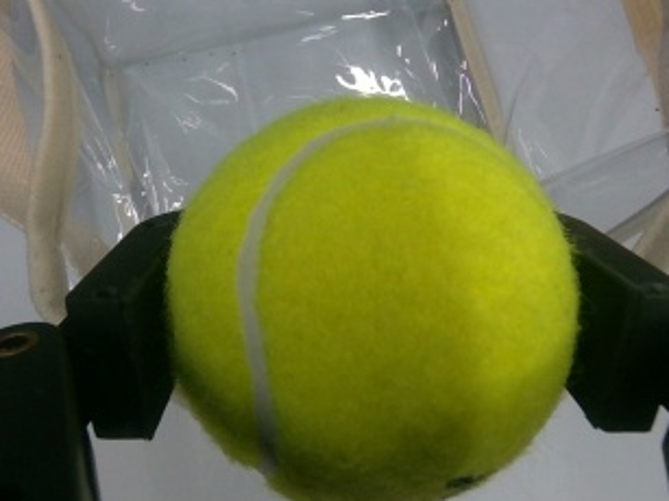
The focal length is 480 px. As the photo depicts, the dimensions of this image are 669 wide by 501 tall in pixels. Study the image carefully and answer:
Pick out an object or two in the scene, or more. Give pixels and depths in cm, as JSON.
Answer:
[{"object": "yellow tennis ball", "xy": [373, 301], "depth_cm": 6.3}]

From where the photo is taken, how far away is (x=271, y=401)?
0.06 meters

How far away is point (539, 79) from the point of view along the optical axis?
0.32 meters

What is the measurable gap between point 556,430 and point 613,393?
244mm

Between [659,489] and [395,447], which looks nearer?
[395,447]

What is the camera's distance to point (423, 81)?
12.50 inches

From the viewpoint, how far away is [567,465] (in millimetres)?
287

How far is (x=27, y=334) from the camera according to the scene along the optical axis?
0.07 metres

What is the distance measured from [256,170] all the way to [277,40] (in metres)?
0.29

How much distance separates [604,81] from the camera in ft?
1.04

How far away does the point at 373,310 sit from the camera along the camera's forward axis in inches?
2.47

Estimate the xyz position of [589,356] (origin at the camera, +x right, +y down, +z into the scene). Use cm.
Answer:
(4.4, 1.8, 8.3)

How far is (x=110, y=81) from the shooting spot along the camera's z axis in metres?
0.31

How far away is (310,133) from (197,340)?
0.04 meters

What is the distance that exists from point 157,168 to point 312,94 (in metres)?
0.11

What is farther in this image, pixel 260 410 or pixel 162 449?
pixel 162 449

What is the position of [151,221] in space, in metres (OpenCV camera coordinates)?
(-0.038, -0.006, 0.098)

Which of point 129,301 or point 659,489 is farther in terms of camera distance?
point 659,489
